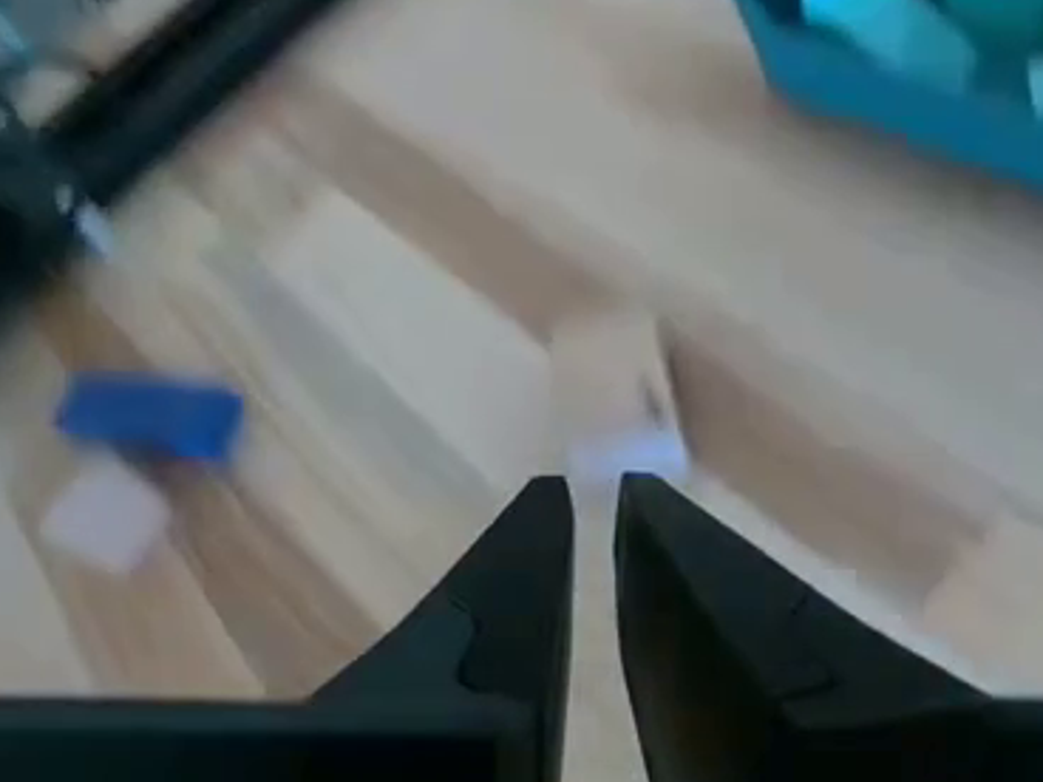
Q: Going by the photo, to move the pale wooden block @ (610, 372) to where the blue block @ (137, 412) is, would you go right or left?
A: Left
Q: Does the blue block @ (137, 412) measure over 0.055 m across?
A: No
